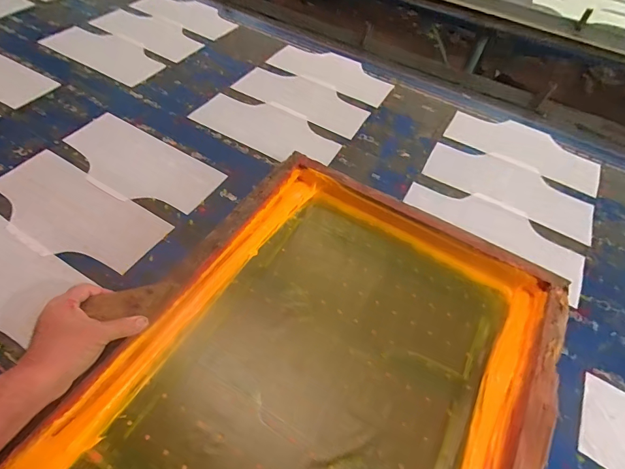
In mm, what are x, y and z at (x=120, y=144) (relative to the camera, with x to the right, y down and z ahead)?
(-376, -176, 713)

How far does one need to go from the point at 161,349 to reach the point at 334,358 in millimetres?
243

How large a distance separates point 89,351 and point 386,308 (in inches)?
16.69

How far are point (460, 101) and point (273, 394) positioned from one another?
88.4 cm

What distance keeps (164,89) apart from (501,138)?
0.804 meters

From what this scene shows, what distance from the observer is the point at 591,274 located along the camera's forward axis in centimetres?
73.0

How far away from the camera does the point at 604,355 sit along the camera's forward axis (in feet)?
2.064

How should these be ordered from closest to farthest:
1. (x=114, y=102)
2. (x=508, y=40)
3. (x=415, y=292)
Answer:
(x=415, y=292) → (x=114, y=102) → (x=508, y=40)

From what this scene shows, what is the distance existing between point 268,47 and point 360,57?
0.274m

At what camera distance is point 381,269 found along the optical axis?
66.2 cm

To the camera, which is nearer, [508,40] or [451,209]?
[451,209]

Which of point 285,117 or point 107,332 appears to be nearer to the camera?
point 107,332

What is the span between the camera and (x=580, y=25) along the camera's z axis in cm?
144.1

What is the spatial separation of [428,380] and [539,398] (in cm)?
12.9

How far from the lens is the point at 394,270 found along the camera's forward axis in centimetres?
66.5

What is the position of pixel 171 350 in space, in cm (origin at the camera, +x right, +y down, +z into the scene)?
(-19.7, 16.2, 51.5)

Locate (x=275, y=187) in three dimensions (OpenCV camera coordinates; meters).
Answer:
(-0.071, -0.086, 0.702)

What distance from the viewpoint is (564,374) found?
1.960 ft

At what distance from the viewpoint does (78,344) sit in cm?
40.9

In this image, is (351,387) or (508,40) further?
(508,40)

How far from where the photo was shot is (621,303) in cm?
69.7

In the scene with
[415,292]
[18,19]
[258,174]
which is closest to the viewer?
[415,292]

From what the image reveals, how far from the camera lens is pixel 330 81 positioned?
1031 mm
